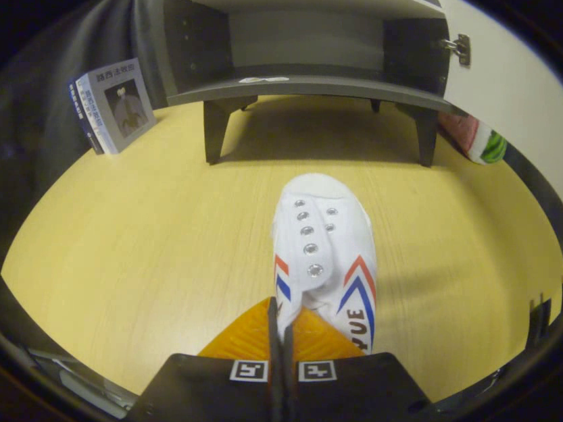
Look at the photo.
Is the camera closer to the spot at [221, 74] than to the spot at [406, 260]? Write 1 for yes and 0 for no.
0
How far away from the viewer does the pale wooden bench at [130, 248] sit?
Somewhere near 217 mm.
How far into the scene is the spot at [161, 256], counting from the camera?
The camera is 211 mm from the spot at [161, 256].
What distance separates the spot at [213, 181] from the camera?
The depth is 285 mm.
What is the distance between the pale wooden bench at [130, 248] and the spot at [334, 82], measured point to point?
Around 321 mm, point to point.
How far off is the spot at [447, 213] from whoever took this picture?
Around 227 mm.
